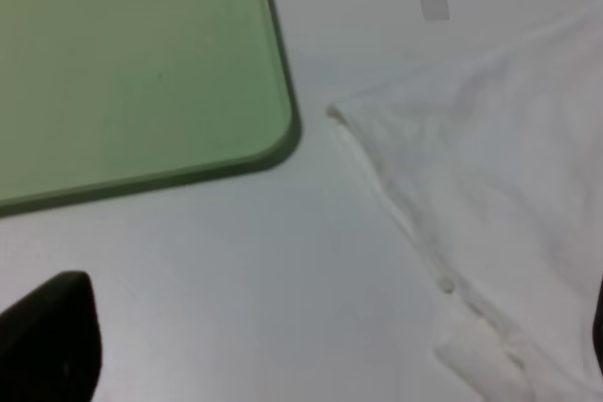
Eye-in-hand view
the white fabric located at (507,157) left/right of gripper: right
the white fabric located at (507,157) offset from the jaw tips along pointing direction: 25.9 cm
